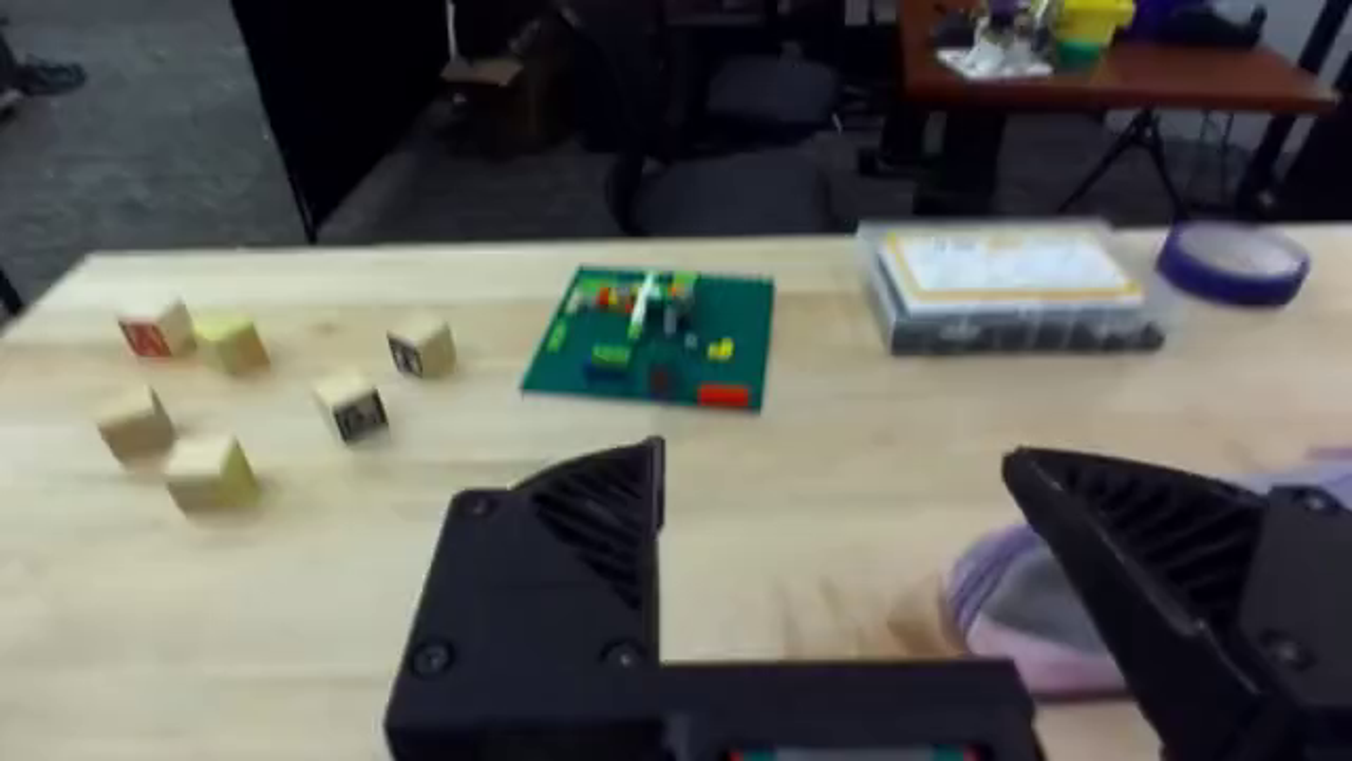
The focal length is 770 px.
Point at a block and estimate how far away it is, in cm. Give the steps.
Position in the image: (212, 470)
Edges: (204, 437), (216, 512)
Span in the image = √((216 − 204)² + (512 − 437)²) = 76 px
Actual span ≈ 4.4 cm
Depth = focal length × actual span / span in the image = 770 × 4.4 / 76 = 44.6 cm
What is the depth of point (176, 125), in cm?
324.5
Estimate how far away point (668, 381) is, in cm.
49.6
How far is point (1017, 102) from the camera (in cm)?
130.0
